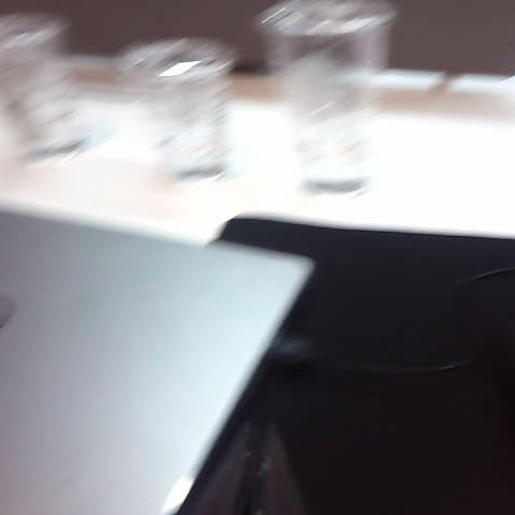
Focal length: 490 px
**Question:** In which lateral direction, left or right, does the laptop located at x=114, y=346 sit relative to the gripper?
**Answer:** Left, judging by the image.

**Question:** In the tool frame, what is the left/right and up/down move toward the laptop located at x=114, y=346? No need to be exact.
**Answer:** Shift 9cm left and 9cm down.

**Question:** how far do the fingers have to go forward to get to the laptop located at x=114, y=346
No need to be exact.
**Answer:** About 13cm.

